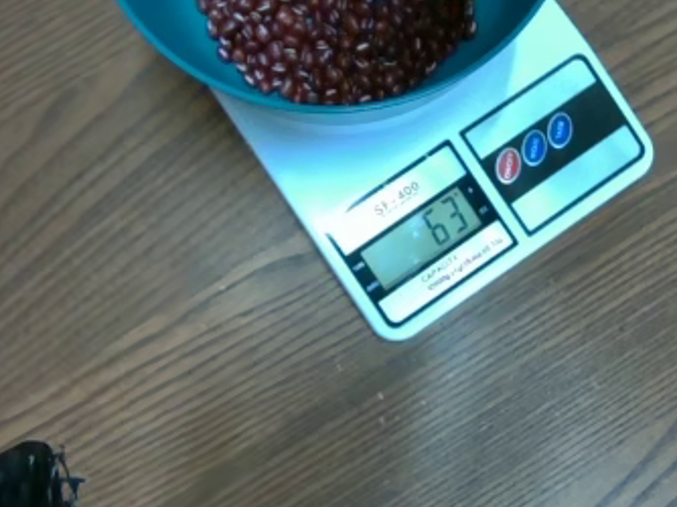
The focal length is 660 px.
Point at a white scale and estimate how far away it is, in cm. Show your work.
Location: (434, 189)
Endpoints: (305, 222), (581, 37)
Apparent size = sqrt((581 - 305)**2 + (222 - 37)**2) = 332 px
Actual size ~ 15.0 cm
Depth = focal length * actual size / apparent size = 660 * 15.0 / 332 = 29.8 cm
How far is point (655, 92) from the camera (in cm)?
31.7
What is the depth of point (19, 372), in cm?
29.7
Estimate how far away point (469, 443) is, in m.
0.295
